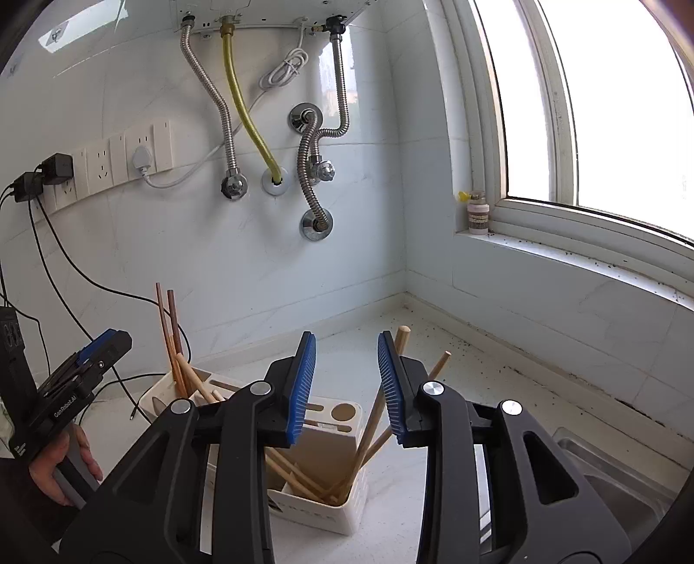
Query: Of the point at 235,72 and the point at 374,304, which has the smaller depth?
Result: the point at 235,72
Query: Estimate, in the real 3D scene, the distance from the point at 531,130 to the point at 538,268. Use inches.
Result: 10.3 inches
Query: Give me the depth of the point at 531,130. Use inches.
Result: 13.8 inches
Query: So how far away from us is the point at 418,114 in this picture, in inches?
Result: 18.2 inches
